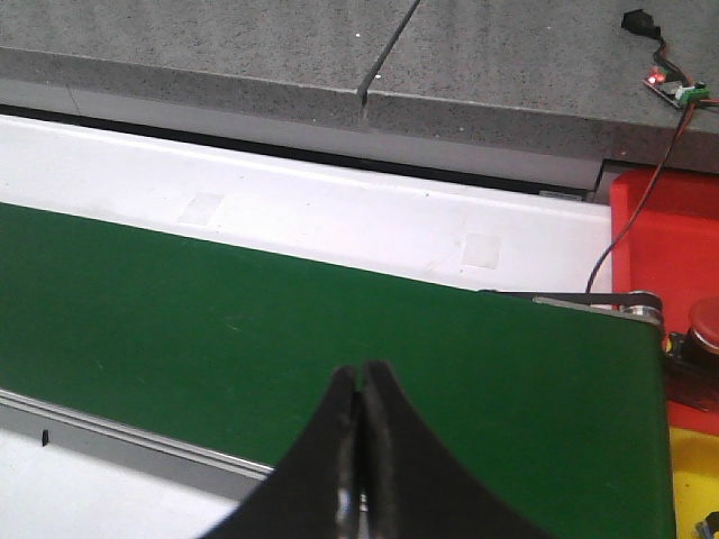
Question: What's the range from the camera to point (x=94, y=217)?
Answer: It's roughly 55.4 centimeters from the lens.

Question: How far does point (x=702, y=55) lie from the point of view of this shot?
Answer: It's 52.5 centimeters away.

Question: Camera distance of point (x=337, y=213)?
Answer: Roughly 53.8 centimeters.

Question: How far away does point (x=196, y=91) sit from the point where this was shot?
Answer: Depth: 56.9 centimeters.

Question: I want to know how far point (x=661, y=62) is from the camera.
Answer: The camera is 50.9 centimeters from point (x=661, y=62).

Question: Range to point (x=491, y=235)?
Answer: Roughly 50.6 centimeters.

